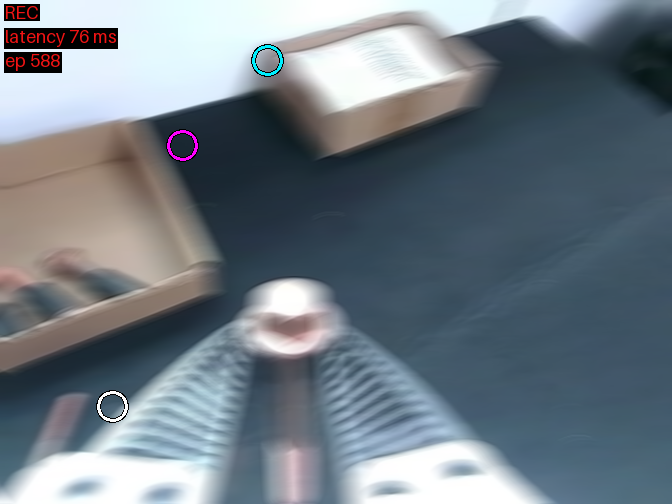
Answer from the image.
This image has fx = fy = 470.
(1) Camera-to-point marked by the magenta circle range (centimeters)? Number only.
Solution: 57.6
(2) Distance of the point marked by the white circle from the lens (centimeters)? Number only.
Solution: 36.0
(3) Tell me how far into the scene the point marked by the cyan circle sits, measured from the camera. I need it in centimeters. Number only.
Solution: 62.0
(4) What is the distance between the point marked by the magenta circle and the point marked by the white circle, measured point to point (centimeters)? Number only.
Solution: 32.7
